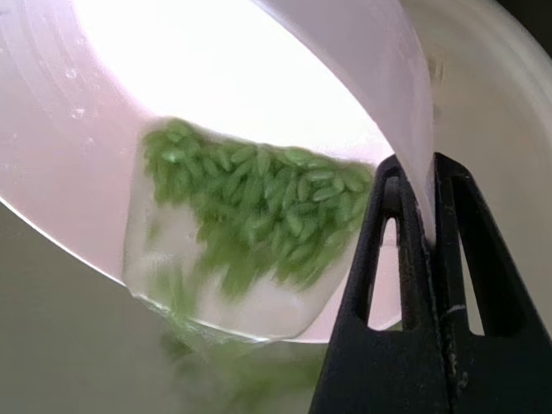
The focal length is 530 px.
How far back from the lens is point (107, 196)? A rough figure will do. Its depth is about 19 centimetres.
Give me the range from the camera to the pale pink bowl near (114, 60). A rough figure will do. It's about 18 centimetres away.
Let me check the distance from point (107, 196) to the pale pink bowl near (114, 60). A rough figure will do. About 4 centimetres apart.
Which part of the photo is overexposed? The upper middle, inside the pale container
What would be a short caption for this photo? Green grains pouring from a pale pink container
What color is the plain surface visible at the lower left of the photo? Grayish
